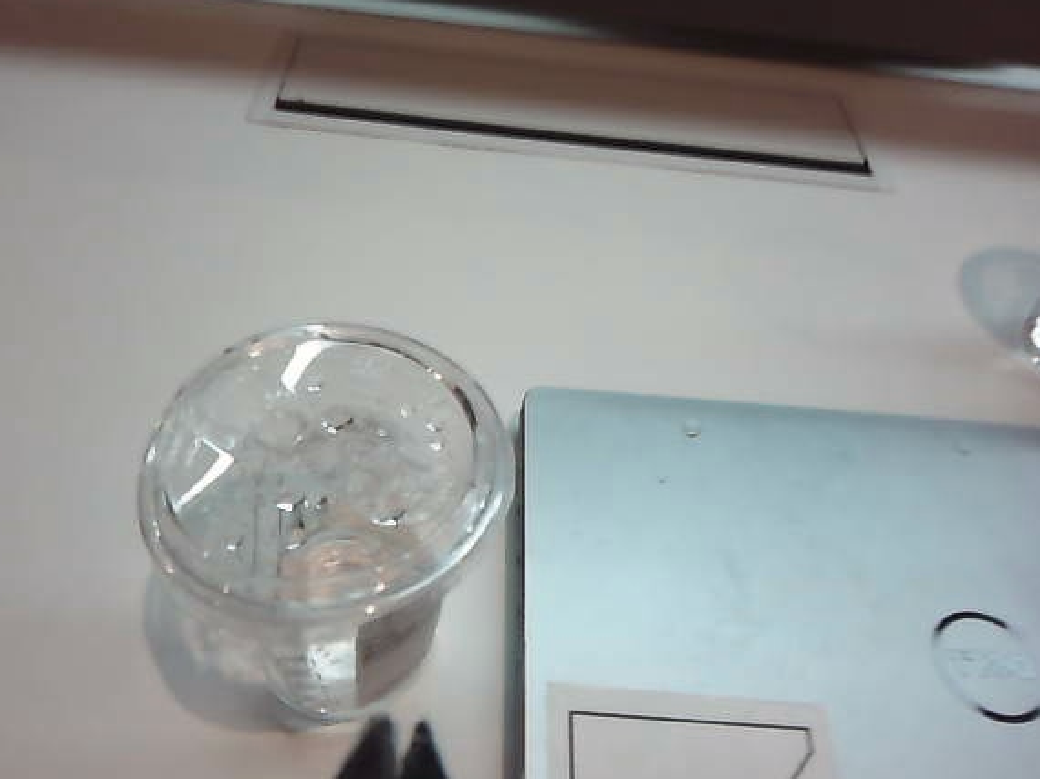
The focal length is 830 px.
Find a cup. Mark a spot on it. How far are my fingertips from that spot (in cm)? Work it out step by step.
Where the fingertips would meet: pixel (401, 752), depth ~ 9.5 cm
Cup: pixel (327, 473), depth ~ 20.4 cm
Forward = object depth - fingertip depth = 20.4 - 9.5 = 10.9 cm
Right of the fingertips ~ -2.9 cm
Down from the fingertips ~ -2.5 cm
Total distance = sqrt(forward**2 + right**2 + down**2) = sqrt(10.9**2 + (-2.9)**2 + (-2.5)**2) = 11.6 cm
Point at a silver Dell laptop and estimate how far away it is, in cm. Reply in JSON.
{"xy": [842, 564], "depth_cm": 30.8}
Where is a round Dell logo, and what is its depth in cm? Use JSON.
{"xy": [984, 663], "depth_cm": 28.9}
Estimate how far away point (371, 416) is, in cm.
21.5
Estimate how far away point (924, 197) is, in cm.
51.2
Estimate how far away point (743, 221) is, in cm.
47.7
